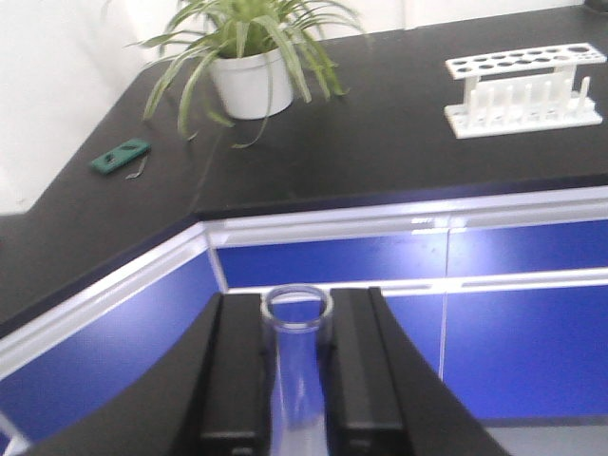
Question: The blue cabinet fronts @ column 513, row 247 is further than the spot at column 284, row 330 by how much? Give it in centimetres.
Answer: 65.0 cm

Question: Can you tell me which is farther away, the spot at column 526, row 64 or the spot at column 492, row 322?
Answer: The spot at column 492, row 322

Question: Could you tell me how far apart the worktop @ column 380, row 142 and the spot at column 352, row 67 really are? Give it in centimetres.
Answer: 34.6 cm

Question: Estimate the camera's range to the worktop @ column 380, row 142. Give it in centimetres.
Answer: 77.5 cm

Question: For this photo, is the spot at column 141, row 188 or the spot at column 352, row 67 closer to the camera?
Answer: The spot at column 141, row 188

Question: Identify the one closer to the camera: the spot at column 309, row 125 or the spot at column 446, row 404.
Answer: The spot at column 446, row 404

